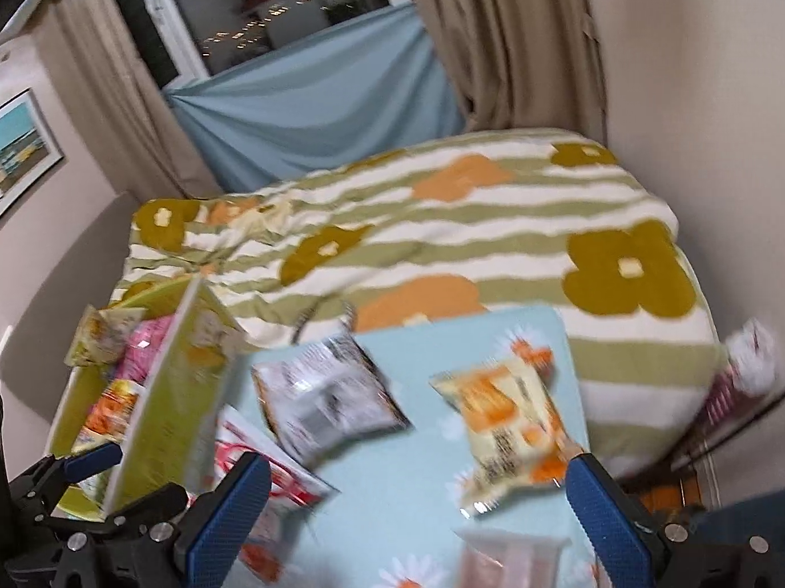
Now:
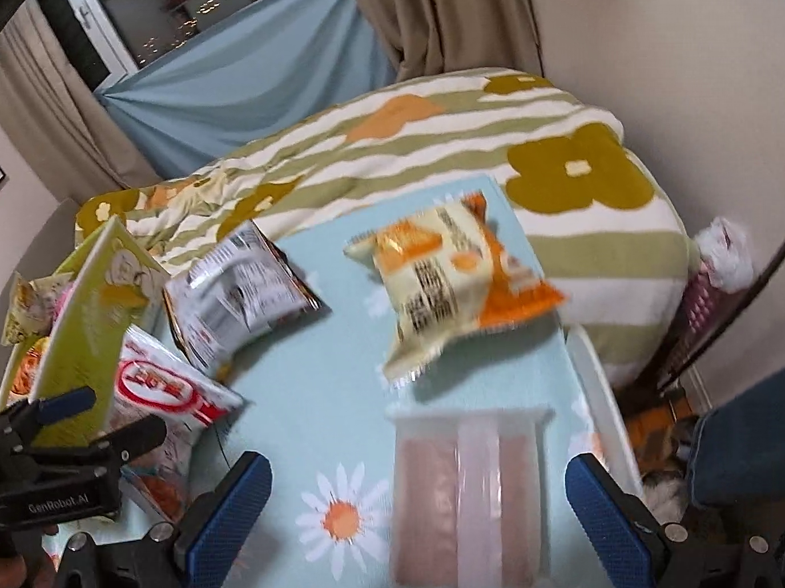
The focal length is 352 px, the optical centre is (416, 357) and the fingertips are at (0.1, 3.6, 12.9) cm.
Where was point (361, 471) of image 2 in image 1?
[428, 561]
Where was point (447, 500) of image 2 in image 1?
out of view
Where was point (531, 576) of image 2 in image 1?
out of view
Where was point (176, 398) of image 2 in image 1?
[277, 485]
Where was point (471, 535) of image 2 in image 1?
out of view
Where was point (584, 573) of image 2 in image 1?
out of view
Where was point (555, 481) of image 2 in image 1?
out of view
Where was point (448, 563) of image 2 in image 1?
out of view
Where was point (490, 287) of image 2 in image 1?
[547, 457]
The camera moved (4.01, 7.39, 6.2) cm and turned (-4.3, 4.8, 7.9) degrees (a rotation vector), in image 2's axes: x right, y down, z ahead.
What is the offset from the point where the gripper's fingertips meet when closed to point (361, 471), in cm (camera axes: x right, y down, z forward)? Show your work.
Same point in image 1: (428, 561)
Lens distortion: too large to triangulate
Estimated depth: about 18.7 cm
Right of the camera: about -3.1 cm
Down from the camera: about 6.4 cm
Offset = (right, down, depth) - fingertips = (-3.1, 6.4, 18.7) - (0.1, 3.6, 12.9) = (-3.2, 2.8, 5.8) cm
Is that point where the fingertips would close? no
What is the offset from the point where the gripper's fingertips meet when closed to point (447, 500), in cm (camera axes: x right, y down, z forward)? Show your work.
Same point in image 1: out of view, so can't triangulate
Estimated depth: about 13.7 cm
Right of the camera: about 1.3 cm
Down from the camera: about 6.0 cm
Offset = (right, down, depth) - fingertips = (1.3, 6.0, 13.7) - (0.1, 3.6, 12.9) = (1.2, 2.4, 0.8) cm
Is that point where the fingertips would close? no
